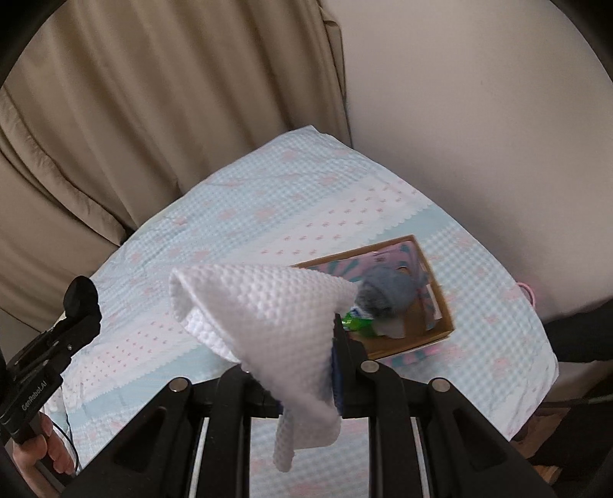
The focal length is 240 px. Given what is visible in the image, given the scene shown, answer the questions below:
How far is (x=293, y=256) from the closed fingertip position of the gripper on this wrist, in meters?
0.419

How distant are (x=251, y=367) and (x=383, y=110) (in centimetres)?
87.3

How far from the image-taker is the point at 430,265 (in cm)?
44.9

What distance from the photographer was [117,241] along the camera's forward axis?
2.505 ft

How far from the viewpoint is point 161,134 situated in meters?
0.633

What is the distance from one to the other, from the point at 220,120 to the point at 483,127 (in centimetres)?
84.4

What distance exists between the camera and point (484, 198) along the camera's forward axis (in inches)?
19.93

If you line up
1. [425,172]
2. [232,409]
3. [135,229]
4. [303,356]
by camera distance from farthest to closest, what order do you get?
[135,229] → [425,172] → [303,356] → [232,409]

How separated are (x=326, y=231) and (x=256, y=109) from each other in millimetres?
609

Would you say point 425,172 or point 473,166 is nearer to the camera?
point 473,166

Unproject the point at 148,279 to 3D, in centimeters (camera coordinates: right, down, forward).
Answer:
(-50.2, 6.0, 62.5)

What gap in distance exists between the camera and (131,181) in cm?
67.2

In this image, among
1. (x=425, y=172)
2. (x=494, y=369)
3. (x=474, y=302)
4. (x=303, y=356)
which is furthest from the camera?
(x=425, y=172)

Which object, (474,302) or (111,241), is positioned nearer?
(474,302)

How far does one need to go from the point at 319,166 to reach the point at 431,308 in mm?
529

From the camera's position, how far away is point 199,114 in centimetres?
66.2

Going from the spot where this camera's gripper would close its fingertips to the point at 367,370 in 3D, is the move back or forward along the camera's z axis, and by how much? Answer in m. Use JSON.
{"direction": "back", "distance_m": 0.053}

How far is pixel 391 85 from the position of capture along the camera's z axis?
1.838 ft

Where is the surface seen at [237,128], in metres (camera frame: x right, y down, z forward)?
(-0.269, -0.511, 0.786)

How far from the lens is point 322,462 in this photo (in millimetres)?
298

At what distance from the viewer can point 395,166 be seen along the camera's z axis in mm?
818

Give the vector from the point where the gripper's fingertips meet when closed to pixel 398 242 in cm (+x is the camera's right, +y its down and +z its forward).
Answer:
(15.5, -6.6, 25.2)

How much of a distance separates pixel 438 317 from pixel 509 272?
46.3 centimetres

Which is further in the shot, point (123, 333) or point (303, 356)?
point (123, 333)

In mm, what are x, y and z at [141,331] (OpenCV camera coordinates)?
(-472, 205, 530)

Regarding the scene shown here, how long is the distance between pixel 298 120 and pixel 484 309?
977 mm

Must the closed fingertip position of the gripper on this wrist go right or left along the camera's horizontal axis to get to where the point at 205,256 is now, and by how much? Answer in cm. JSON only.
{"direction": "left", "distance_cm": 28.1}
